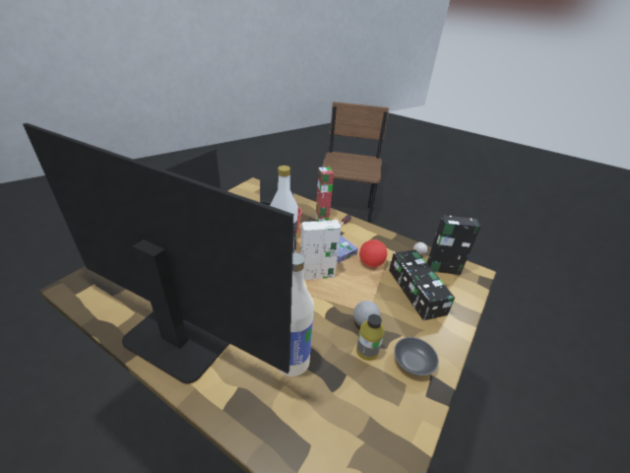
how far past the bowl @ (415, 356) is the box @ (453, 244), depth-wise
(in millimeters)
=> 184
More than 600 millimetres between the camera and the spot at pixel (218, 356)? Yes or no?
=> yes
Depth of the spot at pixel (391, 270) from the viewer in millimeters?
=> 1034
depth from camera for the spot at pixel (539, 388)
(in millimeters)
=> 1731
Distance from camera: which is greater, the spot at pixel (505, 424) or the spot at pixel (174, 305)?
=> spot at pixel (505, 424)
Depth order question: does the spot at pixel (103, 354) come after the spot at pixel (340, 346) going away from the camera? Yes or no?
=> yes
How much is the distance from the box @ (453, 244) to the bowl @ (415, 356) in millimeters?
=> 352
